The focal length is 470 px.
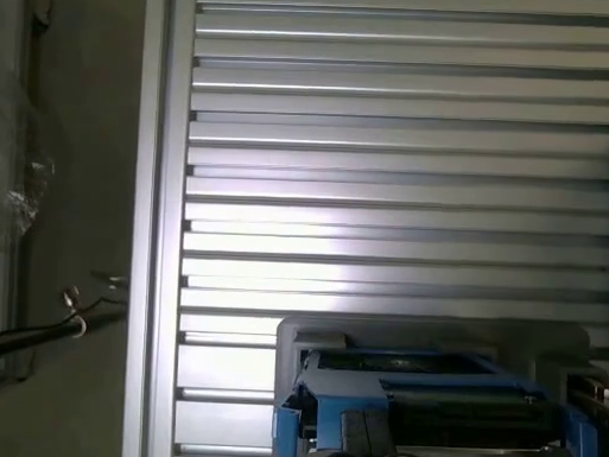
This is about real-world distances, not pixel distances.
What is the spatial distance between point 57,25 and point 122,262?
650 mm

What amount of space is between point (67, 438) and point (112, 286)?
401 mm

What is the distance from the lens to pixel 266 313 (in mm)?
331

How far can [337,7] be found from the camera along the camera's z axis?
346mm

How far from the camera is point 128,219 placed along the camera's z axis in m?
1.181

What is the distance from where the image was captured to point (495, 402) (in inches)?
6.82

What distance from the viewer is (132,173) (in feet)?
3.905

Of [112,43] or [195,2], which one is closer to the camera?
[195,2]

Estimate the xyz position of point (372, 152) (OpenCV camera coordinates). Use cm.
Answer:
(4.9, -5.4, 33.4)

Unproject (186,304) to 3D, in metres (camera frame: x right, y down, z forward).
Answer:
(-0.084, 0.055, 0.337)

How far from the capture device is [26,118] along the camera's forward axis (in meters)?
1.145

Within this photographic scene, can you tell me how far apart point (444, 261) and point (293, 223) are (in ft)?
0.360

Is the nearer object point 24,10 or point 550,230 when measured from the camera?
point 550,230

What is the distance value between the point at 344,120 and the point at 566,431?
24.1 centimetres

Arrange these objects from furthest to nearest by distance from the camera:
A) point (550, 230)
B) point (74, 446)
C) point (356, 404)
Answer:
1. point (74, 446)
2. point (550, 230)
3. point (356, 404)

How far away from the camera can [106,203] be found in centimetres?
118.9

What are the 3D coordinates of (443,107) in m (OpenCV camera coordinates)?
(0.100, -0.087, 0.332)

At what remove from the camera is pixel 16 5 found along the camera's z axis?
1203 mm

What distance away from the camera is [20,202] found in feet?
3.684

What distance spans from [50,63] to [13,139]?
259 mm

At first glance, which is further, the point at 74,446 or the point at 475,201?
the point at 74,446

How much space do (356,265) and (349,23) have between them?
177 mm

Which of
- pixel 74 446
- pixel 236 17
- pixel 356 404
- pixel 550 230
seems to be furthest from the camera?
pixel 74 446
